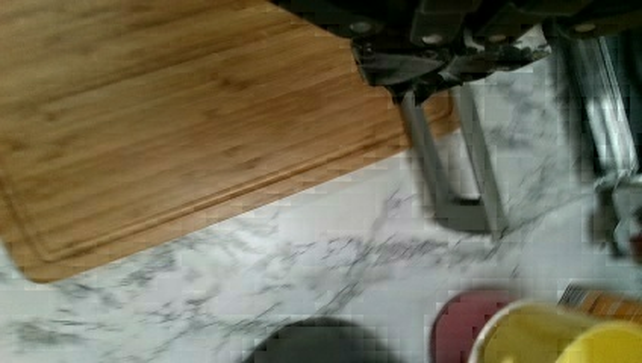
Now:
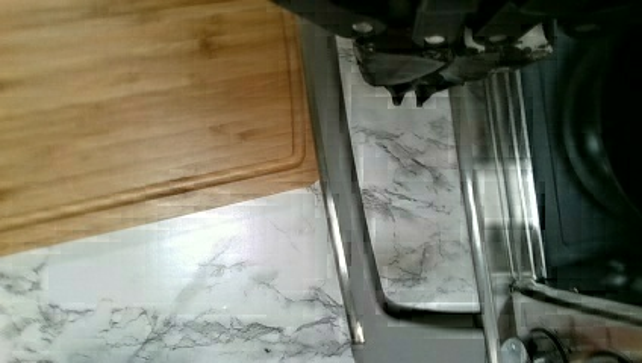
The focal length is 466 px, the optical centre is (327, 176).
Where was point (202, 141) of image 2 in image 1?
[379, 106]
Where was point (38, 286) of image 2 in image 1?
[276, 229]
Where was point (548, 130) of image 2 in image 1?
[624, 67]
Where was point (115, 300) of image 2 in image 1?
[329, 234]
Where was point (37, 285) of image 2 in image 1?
[275, 228]
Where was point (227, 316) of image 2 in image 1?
[407, 238]
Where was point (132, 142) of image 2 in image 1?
[333, 114]
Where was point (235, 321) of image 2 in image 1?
[412, 241]
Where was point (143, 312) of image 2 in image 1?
[350, 240]
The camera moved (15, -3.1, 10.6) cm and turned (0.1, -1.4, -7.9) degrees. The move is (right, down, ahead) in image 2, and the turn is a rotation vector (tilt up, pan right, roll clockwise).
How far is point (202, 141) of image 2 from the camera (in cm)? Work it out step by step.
Same point in image 1: (379, 106)
Lens distortion: small
Corrected for the turn = (379, 106) rotated by (-0.1, 1.4, 7.9) degrees = (400, 115)
Shift in x = 400 - 202 = 198 px
Pixels from centre = 400 - 327 = 73 px
Depth = (focal length * move right - pixels from centre * move ahead) / shift = (466 * 15 - 73 * 10.6) / 198 = (6990 - 773.8) / 198 = 6216.2 / 198 = 31.4 cm
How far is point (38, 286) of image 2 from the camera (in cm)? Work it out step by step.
Same point in image 1: (276, 229)
Lens distortion: small
Corrected for the turn = (276, 229) rotated by (-0.1, 1.4, 7.9) degrees = (281, 223)
Shift in x = 281 - 38 = 243 px
Pixels from centre = 281 - 327 = -46 px
Depth = (focal length * move right - pixels from centre * move ahead) / shift = (466 * 15 - (-46) * 10.6) / 243 = (6990 - (-487.6)) / 243 = 7477.6 / 243 = 30.8 cm
